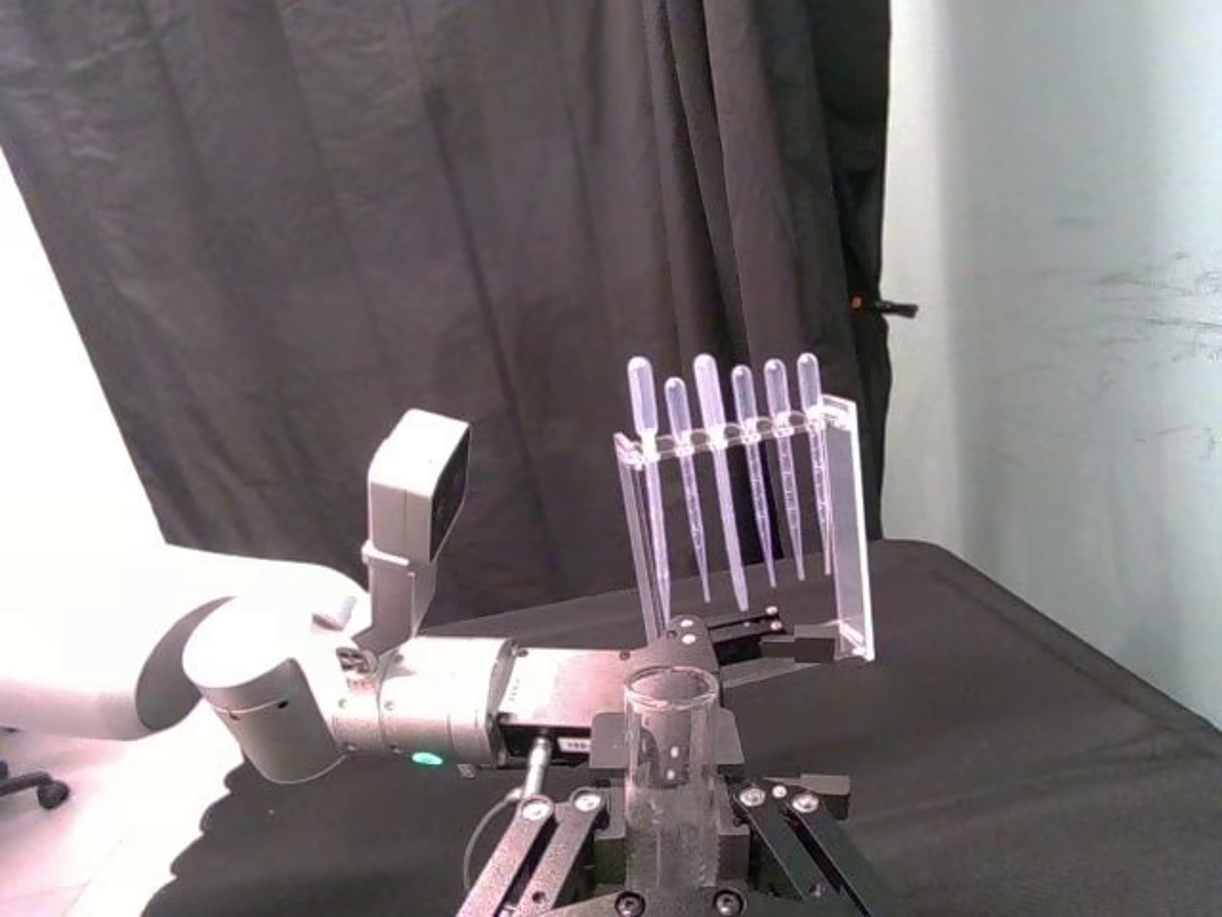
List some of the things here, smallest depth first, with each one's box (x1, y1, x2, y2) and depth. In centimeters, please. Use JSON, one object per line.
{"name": "plastic pipette", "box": [628, 357, 670, 625], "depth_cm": 48.2}
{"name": "plastic pipette", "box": [664, 378, 710, 604], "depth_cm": 49.7}
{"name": "plastic pipette", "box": [796, 353, 832, 575], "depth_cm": 51.6}
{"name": "plastic pipette", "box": [764, 359, 806, 581], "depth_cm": 51.7}
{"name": "black curtain", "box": [0, 0, 890, 617], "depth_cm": 117.6}

